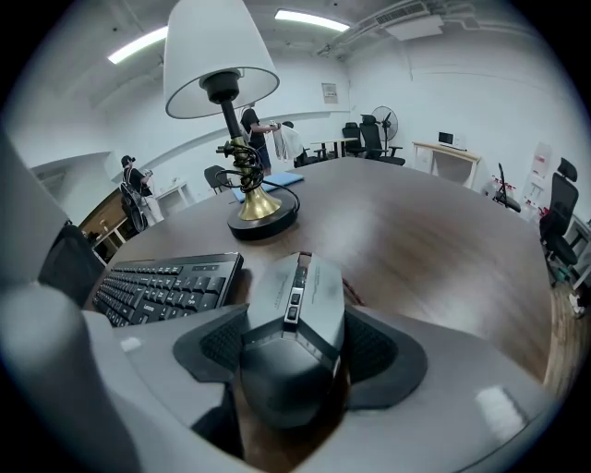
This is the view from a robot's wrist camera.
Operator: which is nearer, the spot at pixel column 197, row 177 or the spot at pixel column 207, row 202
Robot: the spot at pixel column 207, row 202
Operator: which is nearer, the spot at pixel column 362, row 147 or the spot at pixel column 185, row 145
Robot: the spot at pixel column 185, row 145
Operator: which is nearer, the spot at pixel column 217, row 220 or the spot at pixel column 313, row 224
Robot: the spot at pixel column 313, row 224
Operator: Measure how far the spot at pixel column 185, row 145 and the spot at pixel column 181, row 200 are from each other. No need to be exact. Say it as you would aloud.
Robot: one hundred twenty-four centimetres
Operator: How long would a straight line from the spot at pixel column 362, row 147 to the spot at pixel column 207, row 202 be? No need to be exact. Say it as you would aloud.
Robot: four hundred fifty centimetres
